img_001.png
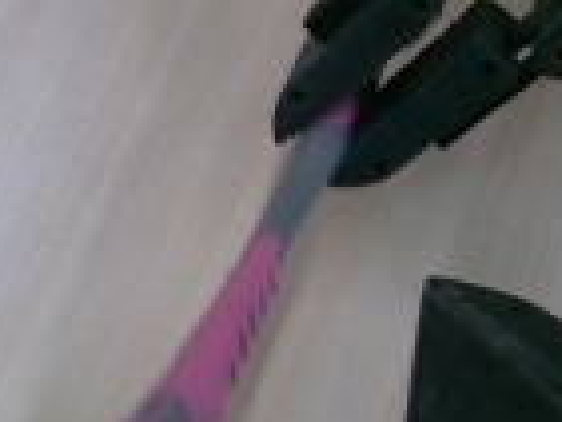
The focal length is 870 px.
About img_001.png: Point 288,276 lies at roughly 208 mm from the camera.
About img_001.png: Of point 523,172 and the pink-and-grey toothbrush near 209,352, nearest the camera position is the pink-and-grey toothbrush near 209,352.
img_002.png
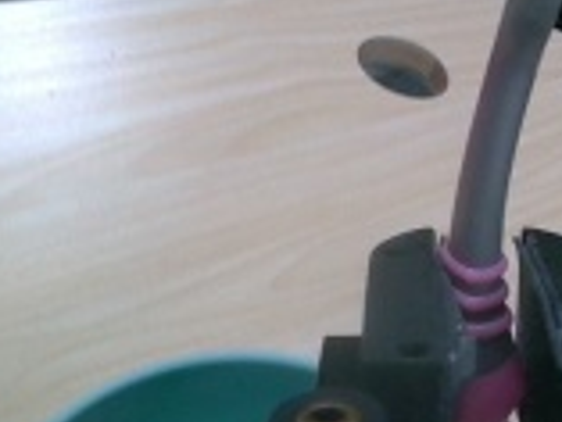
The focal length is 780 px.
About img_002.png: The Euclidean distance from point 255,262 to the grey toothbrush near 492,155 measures 206 mm.
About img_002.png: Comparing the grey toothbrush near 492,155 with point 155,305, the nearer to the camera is the grey toothbrush near 492,155.
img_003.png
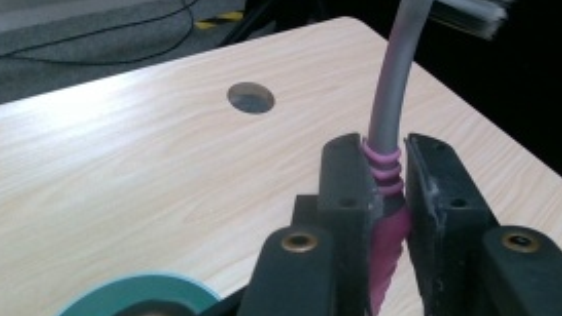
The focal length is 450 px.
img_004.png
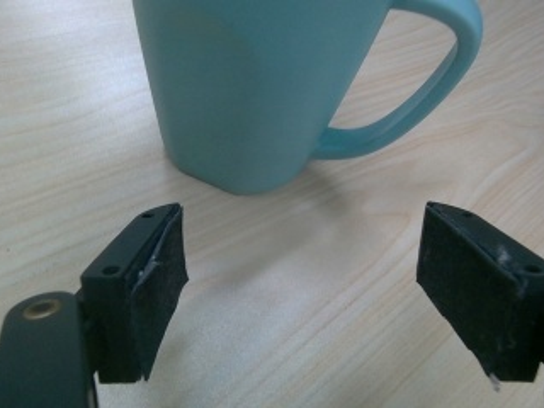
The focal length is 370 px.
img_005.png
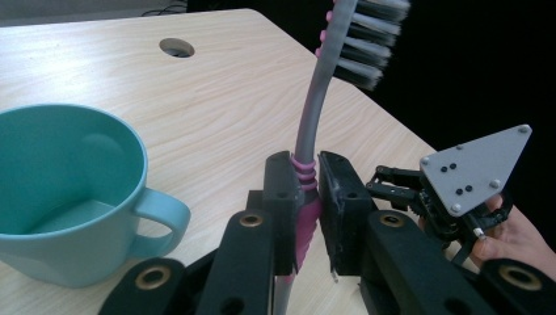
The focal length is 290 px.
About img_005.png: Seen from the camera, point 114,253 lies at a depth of 180 mm.
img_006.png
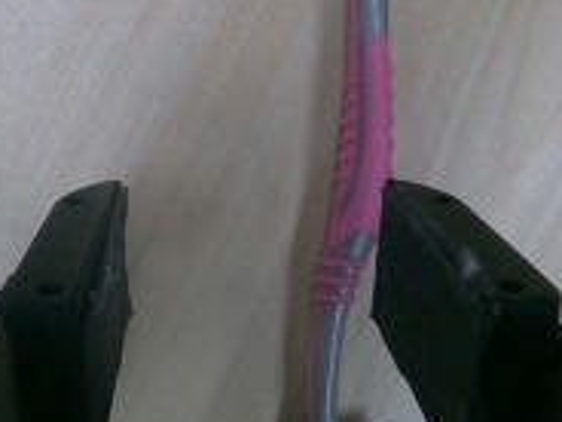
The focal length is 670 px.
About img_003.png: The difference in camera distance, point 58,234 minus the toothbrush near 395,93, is 248 mm.
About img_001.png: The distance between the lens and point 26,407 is 182 mm.
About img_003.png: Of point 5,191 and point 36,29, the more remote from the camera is point 36,29.
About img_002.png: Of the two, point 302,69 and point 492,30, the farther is point 492,30.
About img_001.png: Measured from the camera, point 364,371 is 206 mm away.
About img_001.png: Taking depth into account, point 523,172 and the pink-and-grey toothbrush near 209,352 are 91 mm apart.
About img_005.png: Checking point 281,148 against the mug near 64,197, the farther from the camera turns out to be point 281,148.
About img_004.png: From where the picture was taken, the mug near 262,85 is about 111 mm away.
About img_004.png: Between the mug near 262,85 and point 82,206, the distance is 89 mm.
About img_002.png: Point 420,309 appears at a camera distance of 85 mm.
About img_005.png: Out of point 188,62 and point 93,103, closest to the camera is point 93,103.
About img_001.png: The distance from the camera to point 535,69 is 165 mm.
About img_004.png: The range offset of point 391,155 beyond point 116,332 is 132 mm.
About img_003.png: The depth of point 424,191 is 83 mm.
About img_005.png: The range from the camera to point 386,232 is 67 mm.
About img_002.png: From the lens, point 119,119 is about 325 mm away.
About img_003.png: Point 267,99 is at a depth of 484 mm.
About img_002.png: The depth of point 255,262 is 289 mm.
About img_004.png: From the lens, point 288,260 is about 150 mm away.
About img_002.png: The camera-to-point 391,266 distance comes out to 95 mm.
